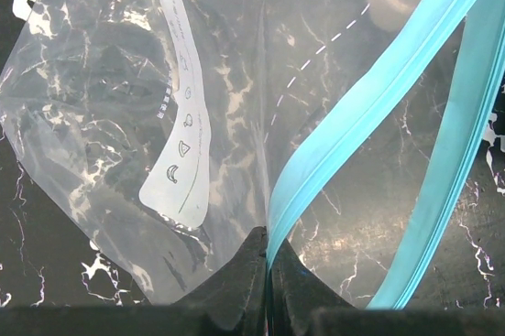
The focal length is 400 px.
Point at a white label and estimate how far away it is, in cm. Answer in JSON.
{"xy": [174, 189], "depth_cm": 30.9}
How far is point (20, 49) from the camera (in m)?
0.30
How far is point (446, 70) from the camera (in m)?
0.31
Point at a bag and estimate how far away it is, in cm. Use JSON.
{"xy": [231, 100], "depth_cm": 30.5}
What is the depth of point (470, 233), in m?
0.32
